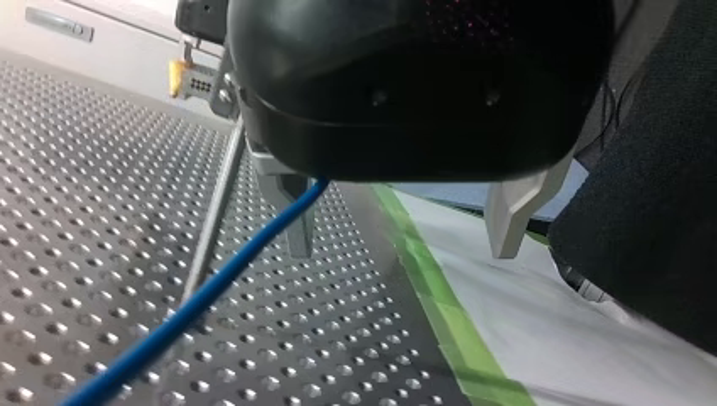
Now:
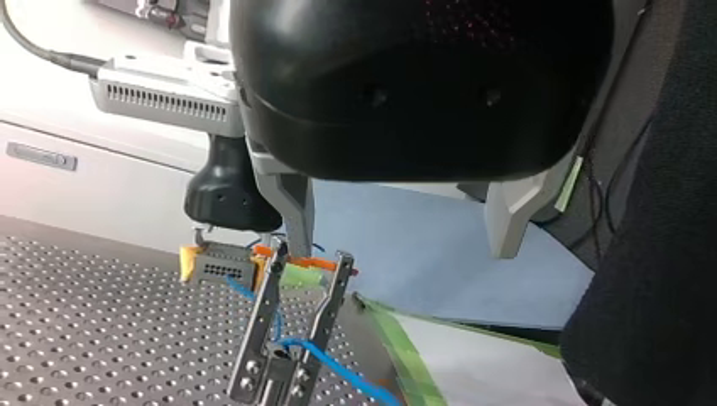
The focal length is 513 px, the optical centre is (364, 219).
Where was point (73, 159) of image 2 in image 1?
[90, 30]
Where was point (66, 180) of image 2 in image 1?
[84, 49]
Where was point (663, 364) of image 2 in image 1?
[643, 247]
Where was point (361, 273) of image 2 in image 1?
hidden
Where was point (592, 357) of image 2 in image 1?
[577, 243]
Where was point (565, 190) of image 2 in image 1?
hidden
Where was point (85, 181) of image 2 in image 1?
[102, 53]
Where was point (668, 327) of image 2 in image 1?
[653, 213]
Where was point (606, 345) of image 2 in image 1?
[592, 232]
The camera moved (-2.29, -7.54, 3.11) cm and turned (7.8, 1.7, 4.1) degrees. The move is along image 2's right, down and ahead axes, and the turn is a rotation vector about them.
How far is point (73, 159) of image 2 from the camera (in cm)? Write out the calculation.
Same point in image 1: (90, 30)
Lens distortion: small
With the camera's turn undone = (90, 30) rotated by (-7.8, -1.7, -4.1) degrees = (71, 123)
Parallax in y = 123 - 159 = -36 px
Pixels from centre = 123 - 219 = -96 px
Depth = (focal length × move down - pixels from centre × move ahead) / parallax = (513 × (-7.54) - (-96) × 3.11) / (-36) = (-3868.02 - (-298.56)) / (-36) = -3569.46 / (-36) = 99.2 cm
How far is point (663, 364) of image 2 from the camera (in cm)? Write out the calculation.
Same point in image 1: (643, 247)
Lens distortion: small
With the camera's turn undone = (643, 247) rotated by (-7.8, -1.7, -4.1) degrees = (631, 297)
Parallax in y = 297 - 364 = -67 px
Pixels from centre = 297 - 219 = 78 px
Depth = (focal length × move down - pixels from centre × move ahead) / parallax = (513 × (-7.54) - 78 × 3.11) / (-67) = (-3868.02 - 242.58) / (-67) = -4110.6 / (-67) = 61.4 cm
